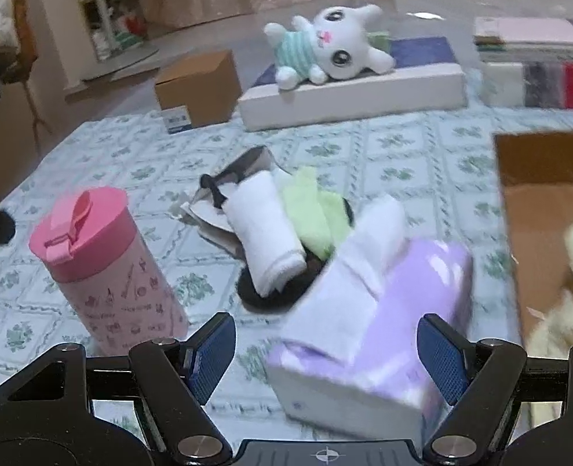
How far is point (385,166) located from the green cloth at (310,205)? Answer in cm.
17.2 cm
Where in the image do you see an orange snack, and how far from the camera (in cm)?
not in frame
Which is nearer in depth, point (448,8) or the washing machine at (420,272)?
can't see any washing machine
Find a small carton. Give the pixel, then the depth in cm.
(197,89), 73.6 cm
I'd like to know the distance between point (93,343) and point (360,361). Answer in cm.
28.2 cm
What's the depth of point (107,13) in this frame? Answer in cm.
164.6 cm
